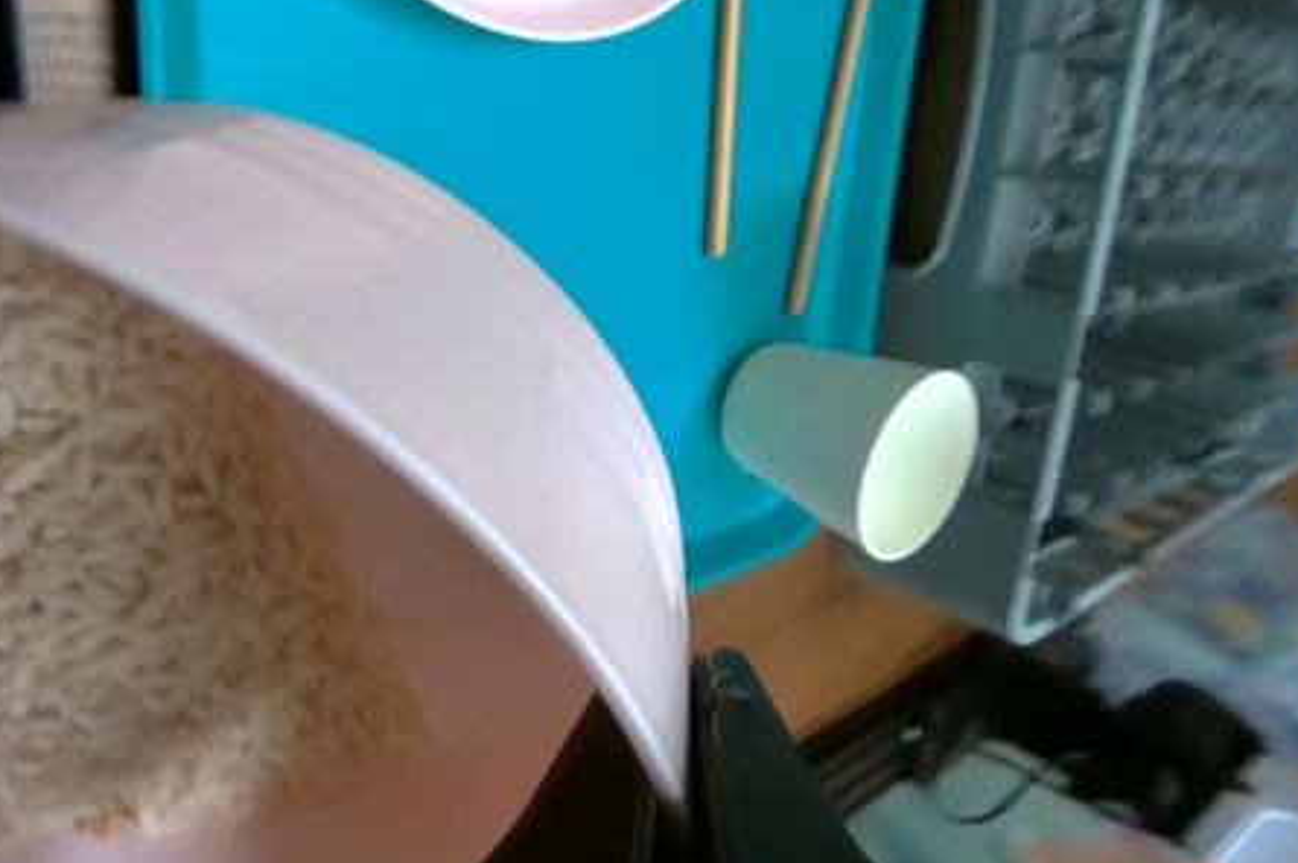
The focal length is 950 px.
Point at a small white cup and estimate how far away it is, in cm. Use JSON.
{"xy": [850, 427], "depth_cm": 34.8}
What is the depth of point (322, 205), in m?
0.080
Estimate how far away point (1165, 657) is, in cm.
116.3
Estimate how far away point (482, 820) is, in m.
0.124
